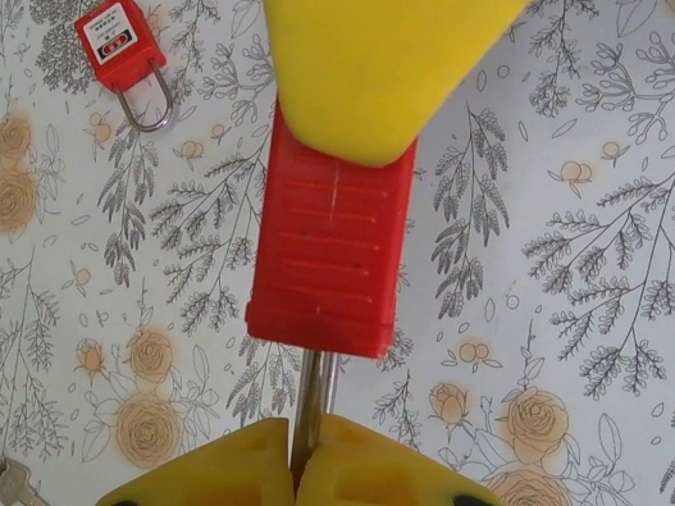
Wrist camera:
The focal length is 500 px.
[request] In pixel coordinates, is x of the red padlock located at 324,259 minus x of the key located at 13,482 negative or positive?
[reply] positive
[request] Starting at the red padlock located at 324,259 in the picture, which direction, left or right, leads horizontally to the key located at 13,482?
[reply] left
[request] In the OpenGL convention, where the camera looks down the negative z axis, which object has the more negative z value, the red padlock located at 324,259 or the key located at 13,482?
[reply] the key
